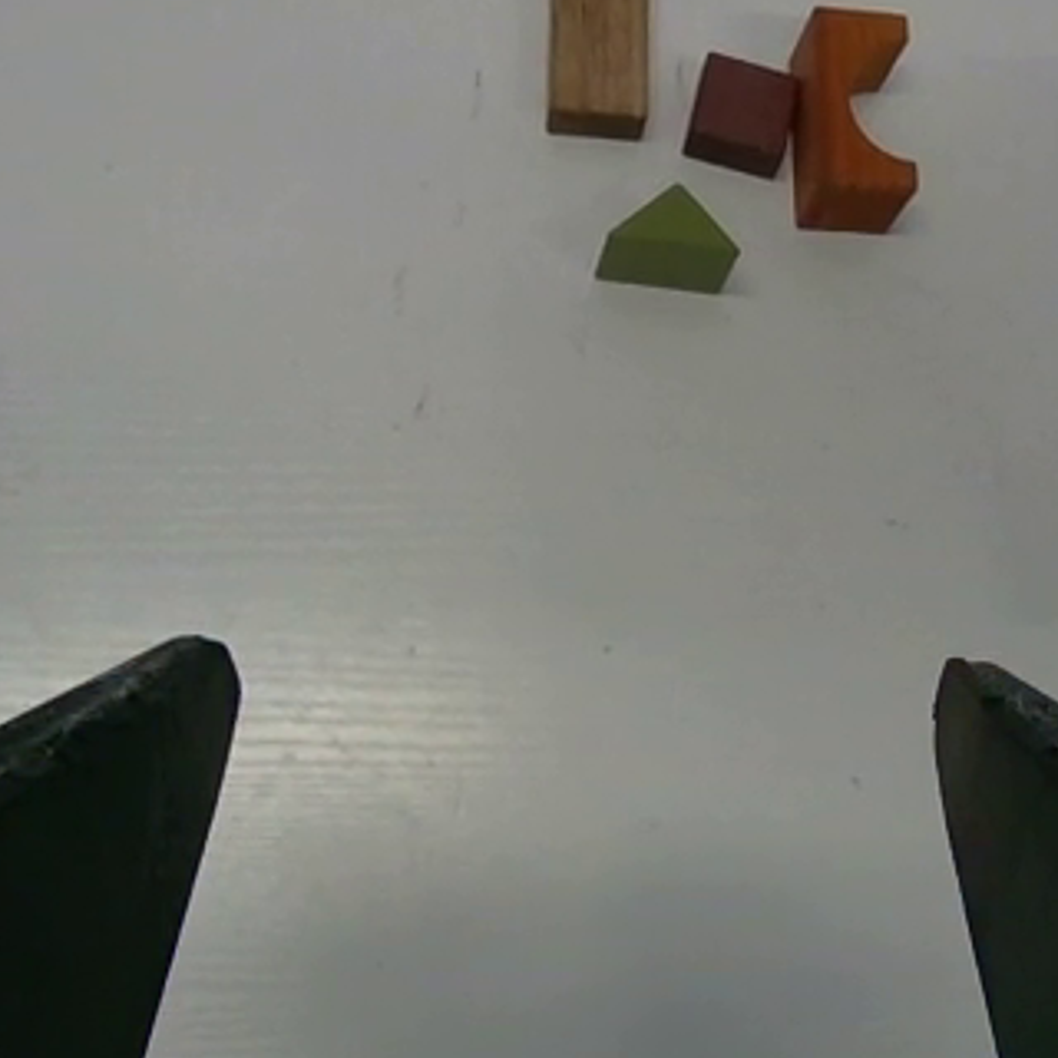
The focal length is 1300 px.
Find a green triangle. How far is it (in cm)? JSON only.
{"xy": [669, 239], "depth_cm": 36.4}
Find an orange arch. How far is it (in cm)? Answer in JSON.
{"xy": [841, 123], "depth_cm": 38.1}
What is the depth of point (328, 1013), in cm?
33.3
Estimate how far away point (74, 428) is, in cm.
35.6
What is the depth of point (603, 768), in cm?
35.7
